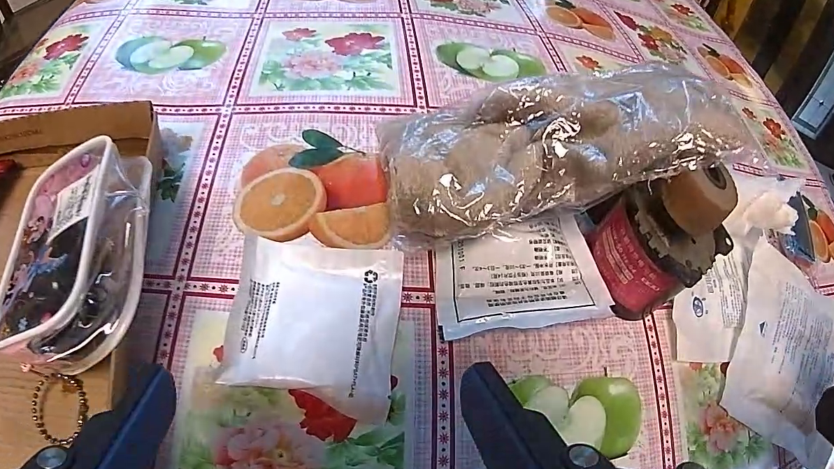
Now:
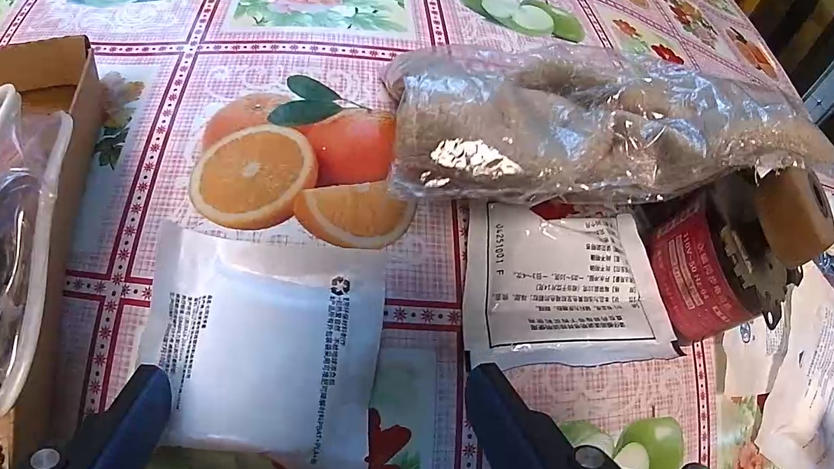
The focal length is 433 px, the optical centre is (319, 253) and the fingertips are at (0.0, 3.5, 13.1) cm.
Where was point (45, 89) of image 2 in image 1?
[118, 139]
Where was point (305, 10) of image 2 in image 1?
[314, 76]
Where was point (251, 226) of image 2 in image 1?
[279, 239]
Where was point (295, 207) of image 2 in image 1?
[310, 226]
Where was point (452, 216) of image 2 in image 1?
[425, 228]
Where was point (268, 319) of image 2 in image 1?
[319, 298]
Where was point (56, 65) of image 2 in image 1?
[127, 122]
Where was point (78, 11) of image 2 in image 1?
[131, 77]
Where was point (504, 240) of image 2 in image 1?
[464, 245]
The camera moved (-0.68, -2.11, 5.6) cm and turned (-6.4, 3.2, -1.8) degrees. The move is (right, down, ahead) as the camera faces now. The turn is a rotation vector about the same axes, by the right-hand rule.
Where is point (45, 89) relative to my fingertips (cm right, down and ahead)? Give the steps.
In image 1: (118, 139)
Lens distortion: too large to triangulate
Estimated depth ≈ 14.6 cm
Right of the camera ≈ -11.6 cm
Down from the camera ≈ -6.9 cm
From the fingertips = (right, down, depth) - fingertips = (-11.6, -6.9, 14.6) - (0.0, 3.5, 13.1) = (-11.6, -10.4, 1.5) cm
Is that point where the fingertips would close? no
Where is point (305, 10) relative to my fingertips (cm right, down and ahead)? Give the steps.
In image 1: (314, 76)
Lens distortion: too large to triangulate
Estimated depth ≈ 19.8 cm
Right of the camera ≈ -0.7 cm
Down from the camera ≈ -12.5 cm
From the fingertips = (right, down, depth) - fingertips = (-0.7, -12.5, 19.8) - (0.0, 3.5, 13.1) = (-0.7, -16.0, 6.7) cm
Is that point where the fingertips would close? no
